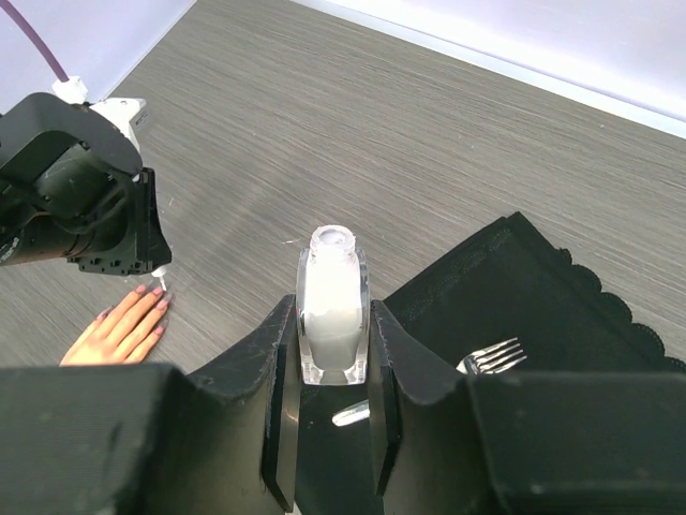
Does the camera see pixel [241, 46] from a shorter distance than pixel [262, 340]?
nope

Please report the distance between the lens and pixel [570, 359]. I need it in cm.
39.1

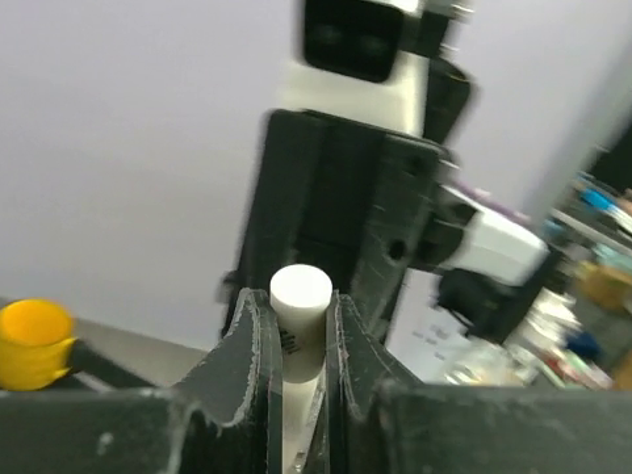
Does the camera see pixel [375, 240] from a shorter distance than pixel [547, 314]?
yep

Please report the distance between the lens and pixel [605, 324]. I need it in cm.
335.1

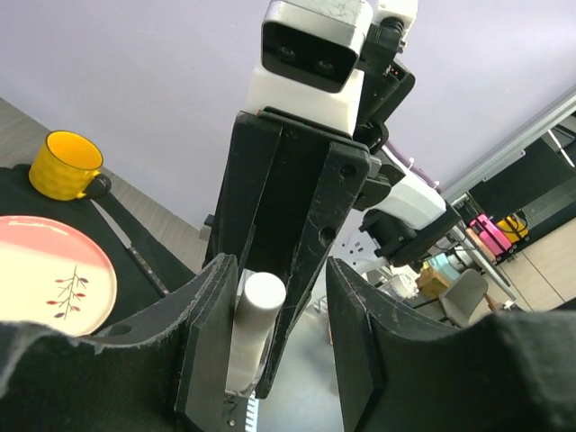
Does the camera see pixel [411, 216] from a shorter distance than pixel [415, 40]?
yep

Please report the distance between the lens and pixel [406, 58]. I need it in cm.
67.6

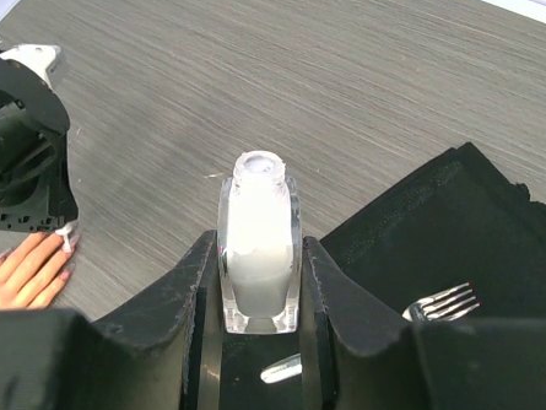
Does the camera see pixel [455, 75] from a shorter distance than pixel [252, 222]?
nope

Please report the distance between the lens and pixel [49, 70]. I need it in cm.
37.7

